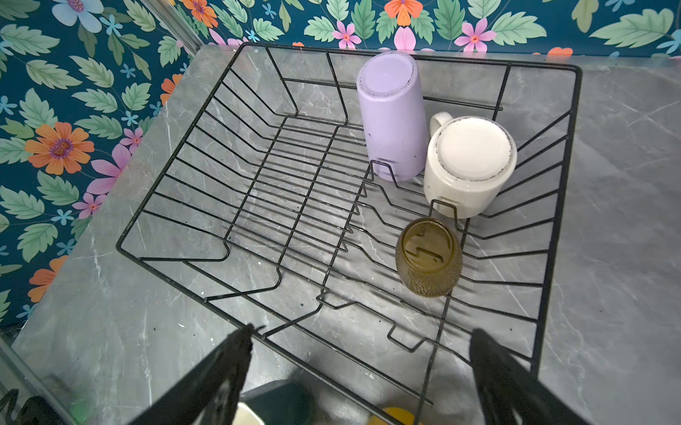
### Suppose the lens faces south horizontally: is the white cup more to the east or west of the image centre? Format: JSON
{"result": "west"}

### Which way, right or left, should the robot turn its wrist to bring the white cup to the middle of the picture? Format: JSON
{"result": "right"}

### Scanning this photo from bottom to top, which do you reach first, the lavender tumbler or the white cup? Format: JSON
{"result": "the white cup"}

